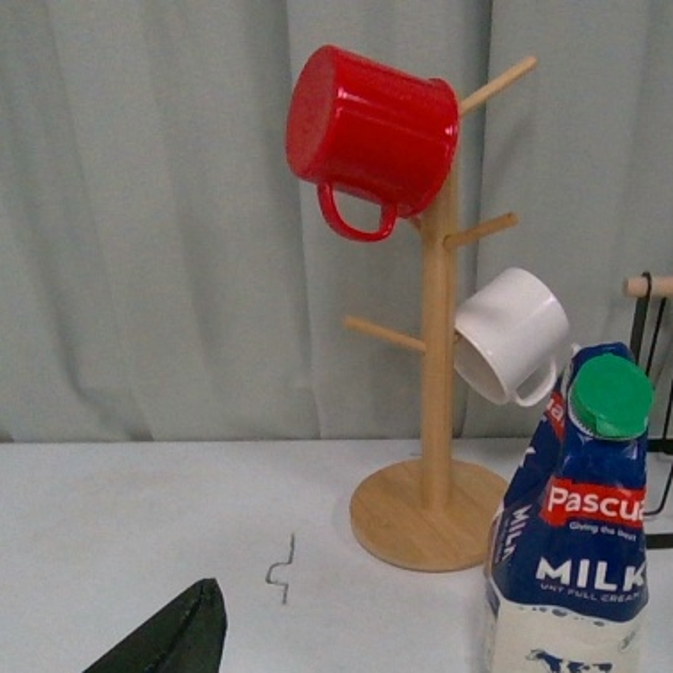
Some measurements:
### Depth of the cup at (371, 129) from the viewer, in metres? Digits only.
0.343

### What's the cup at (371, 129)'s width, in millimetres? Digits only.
89

